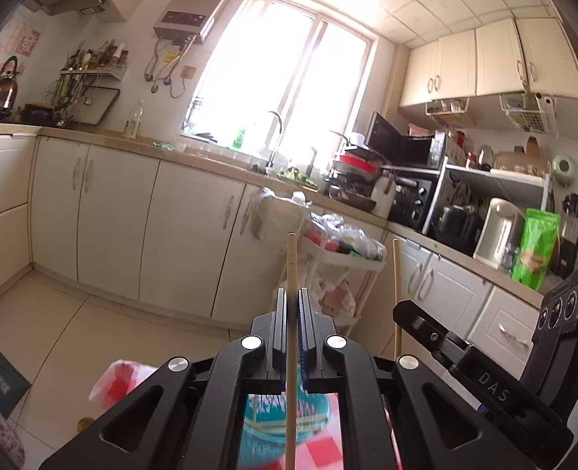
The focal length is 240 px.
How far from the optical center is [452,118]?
108.8 centimetres

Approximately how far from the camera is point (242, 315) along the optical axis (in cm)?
109.6

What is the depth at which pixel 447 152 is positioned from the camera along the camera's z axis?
1100 mm

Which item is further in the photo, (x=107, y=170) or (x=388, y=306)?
(x=388, y=306)

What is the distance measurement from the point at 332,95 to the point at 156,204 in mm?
1429

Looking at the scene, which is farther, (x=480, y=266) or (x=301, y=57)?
(x=301, y=57)

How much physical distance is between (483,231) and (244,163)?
133.9 cm

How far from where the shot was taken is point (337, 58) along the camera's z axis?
1.446m

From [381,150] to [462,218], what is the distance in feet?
2.304

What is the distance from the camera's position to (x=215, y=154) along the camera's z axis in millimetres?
1343

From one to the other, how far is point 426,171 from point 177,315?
1532 millimetres

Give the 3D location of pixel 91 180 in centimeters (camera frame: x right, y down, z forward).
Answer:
(-83.7, -23.1, 72.3)

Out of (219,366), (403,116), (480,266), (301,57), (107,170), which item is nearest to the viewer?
(219,366)

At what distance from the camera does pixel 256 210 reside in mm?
912

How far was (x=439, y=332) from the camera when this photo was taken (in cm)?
11.3

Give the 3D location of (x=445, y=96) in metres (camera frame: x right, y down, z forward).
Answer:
(0.972, -0.865, 1.039)

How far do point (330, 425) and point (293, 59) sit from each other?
1931 mm

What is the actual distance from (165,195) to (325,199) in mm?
682

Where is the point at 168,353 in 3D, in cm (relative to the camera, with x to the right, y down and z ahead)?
(-51.0, 50.1, 81.5)

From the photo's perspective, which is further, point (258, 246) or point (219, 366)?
point (258, 246)

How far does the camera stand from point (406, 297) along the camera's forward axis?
931 mm

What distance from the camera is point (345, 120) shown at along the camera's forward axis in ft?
5.231

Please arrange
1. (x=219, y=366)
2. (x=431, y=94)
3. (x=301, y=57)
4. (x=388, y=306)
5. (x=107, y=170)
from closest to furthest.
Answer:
(x=219, y=366) < (x=107, y=170) < (x=388, y=306) < (x=431, y=94) < (x=301, y=57)
